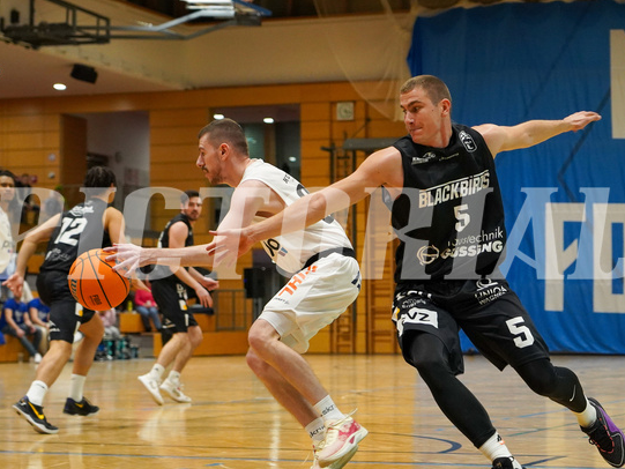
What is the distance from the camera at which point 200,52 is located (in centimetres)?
2388

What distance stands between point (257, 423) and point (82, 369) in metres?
1.78

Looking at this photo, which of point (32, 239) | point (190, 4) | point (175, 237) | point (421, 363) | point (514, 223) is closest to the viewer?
point (421, 363)

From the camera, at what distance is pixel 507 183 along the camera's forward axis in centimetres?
1955

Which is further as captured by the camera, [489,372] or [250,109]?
[250,109]

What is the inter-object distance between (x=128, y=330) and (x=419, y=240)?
17155 millimetres

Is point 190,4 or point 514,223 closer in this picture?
point 514,223

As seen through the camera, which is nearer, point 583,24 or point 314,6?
point 583,24

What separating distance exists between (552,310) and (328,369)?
561 centimetres

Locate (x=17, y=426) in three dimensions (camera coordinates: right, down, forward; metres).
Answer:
(-2.36, 1.54, 7.78)

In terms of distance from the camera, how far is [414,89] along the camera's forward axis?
15.7 feet

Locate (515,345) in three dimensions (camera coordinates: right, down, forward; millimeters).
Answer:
(965, 529, 4612)

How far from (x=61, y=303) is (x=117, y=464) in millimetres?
2647

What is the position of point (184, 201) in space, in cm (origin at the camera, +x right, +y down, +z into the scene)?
(-136, -35, 1032)

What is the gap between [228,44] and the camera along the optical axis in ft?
77.4

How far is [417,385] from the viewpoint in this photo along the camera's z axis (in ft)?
39.6

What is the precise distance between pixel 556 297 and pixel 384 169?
50.0ft

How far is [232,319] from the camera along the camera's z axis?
73.3 feet

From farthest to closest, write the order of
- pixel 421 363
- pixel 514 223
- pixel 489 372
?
1. pixel 514 223
2. pixel 489 372
3. pixel 421 363

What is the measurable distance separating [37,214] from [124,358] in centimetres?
501

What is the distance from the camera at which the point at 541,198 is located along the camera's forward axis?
63.5 feet

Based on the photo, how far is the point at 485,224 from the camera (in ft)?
15.9

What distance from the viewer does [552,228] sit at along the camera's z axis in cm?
1885
